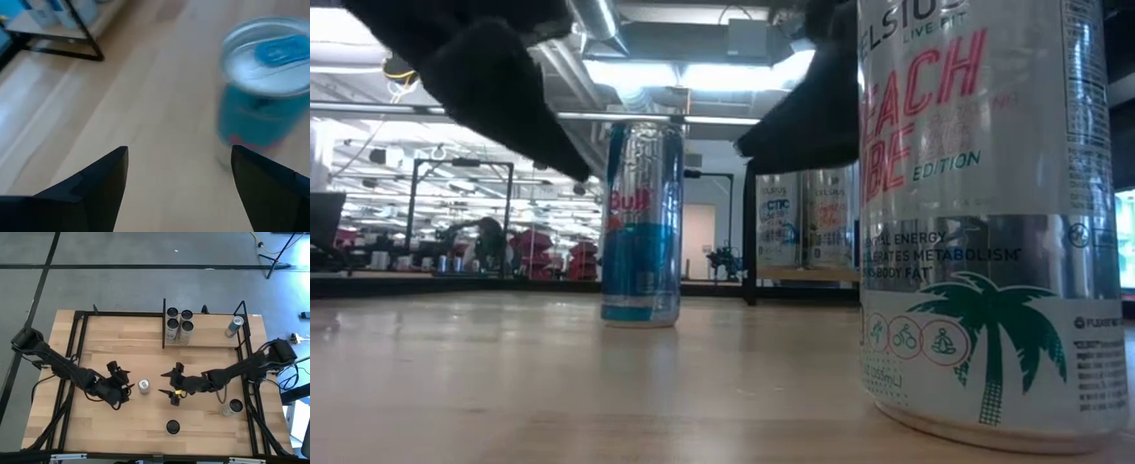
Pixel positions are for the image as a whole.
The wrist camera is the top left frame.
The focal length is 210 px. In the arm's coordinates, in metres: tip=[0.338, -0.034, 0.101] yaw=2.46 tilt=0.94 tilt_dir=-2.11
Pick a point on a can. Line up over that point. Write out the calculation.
Can: pixel (275, 84)
Where the gripper would land: (190, 199)
Offset right in the picture: about 0.051 m
Offset up in the picture: about 0.025 m
Picture right, in the arm's axes = (cos(yaw), sin(yaw)) = (cos(2.46), sin(2.46)) = (-0.777, 0.630)
Picture up, in the arm's axes = (-sin(yaw), cos(yaw)) = (-0.630, -0.777)
Move = offset right * picture right + offset up * picture up = 0.051 * (-0.777, 0.630) + 0.025 * (-0.630, -0.777) = (-0.055, 0.013) m
New position = tip + move = (0.338, -0.034) + (-0.055, 0.013) = (0.283, -0.021) m
Length of the move = sqrt((-0.055)^2 + 0.013^2) = 0.057 m
Lined up before moving (within 0.02 m)? 0.057 >= 0.02, so no
